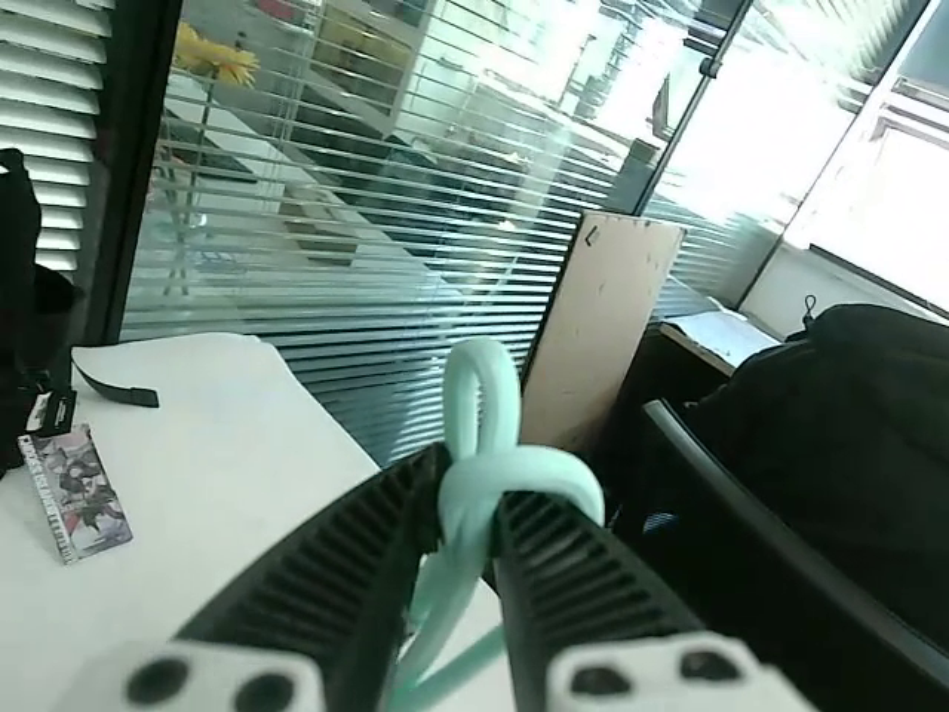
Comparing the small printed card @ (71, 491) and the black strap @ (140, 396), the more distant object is the black strap.
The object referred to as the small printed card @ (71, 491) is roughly 95 millimeters long.
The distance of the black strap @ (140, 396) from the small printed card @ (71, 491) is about 176 millimeters.
